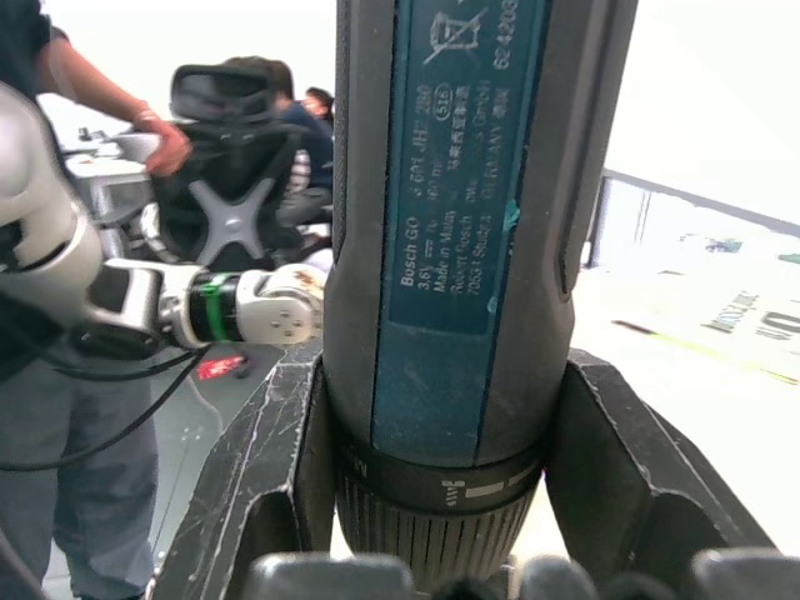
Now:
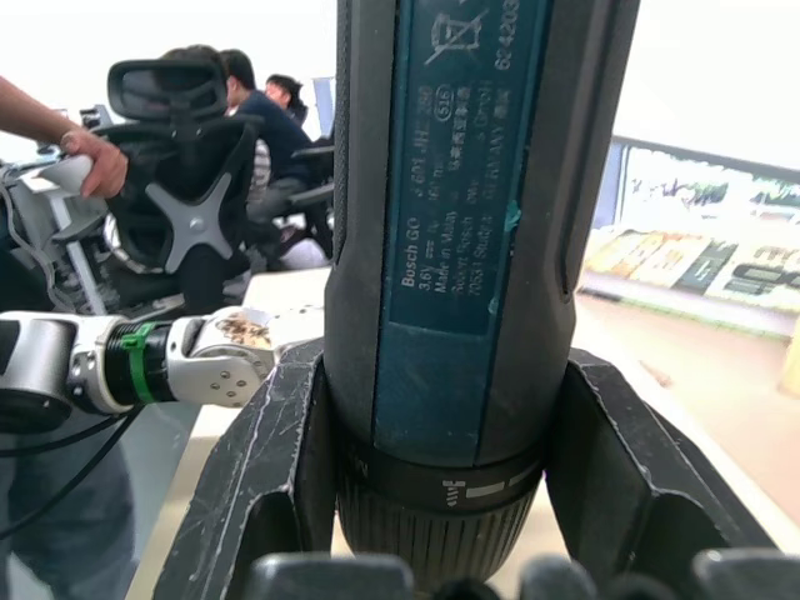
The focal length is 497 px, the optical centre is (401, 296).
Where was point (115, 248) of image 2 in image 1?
[151, 237]
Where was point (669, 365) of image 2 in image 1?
[700, 399]
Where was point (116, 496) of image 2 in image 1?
[144, 475]
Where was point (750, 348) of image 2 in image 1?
[775, 391]
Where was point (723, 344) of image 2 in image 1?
[749, 385]
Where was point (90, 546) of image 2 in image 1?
[114, 520]
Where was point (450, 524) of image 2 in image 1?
on the gripper
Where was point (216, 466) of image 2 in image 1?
on the gripper
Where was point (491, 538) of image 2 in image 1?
on the gripper
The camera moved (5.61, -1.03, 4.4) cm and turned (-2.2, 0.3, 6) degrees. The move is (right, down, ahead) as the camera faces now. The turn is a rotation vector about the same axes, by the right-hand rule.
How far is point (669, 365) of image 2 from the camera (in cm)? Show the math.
Match in image 1: (700, 399)
Lens distortion: small
Without the rotation = (700, 399) rotated by (2.2, -0.3, -6) degrees = (703, 348)
Parallax in x = 703 - 669 = 34 px
Pixels from centre = 703 - 401 = 302 px
Depth = (focal length · move right - pixels from centre · move ahead) / parallax = (497 · 5.61 - 302 · 4.4) / 34 = (2788.17 - 1328.8) / 34 = 1459.37 / 34 = 42.9 cm
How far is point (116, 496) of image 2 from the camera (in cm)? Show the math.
Match in image 1: (144, 475)
Lens distortion: small
Without the rotation = (144, 475) rotated by (2.2, -0.3, -6) degrees = (163, 480)
Parallax in x = 163 - 116 = 47 px
Pixels from centre = 163 - 401 = -238 px
Depth = (focal length · move right - pixels from centre · move ahead) / parallax = (497 · 5.61 - (-238) · 4.4) / 47 = (2788.17 - (-1047.2)) / 47 = 3835.37 / 47 = 81.6 cm
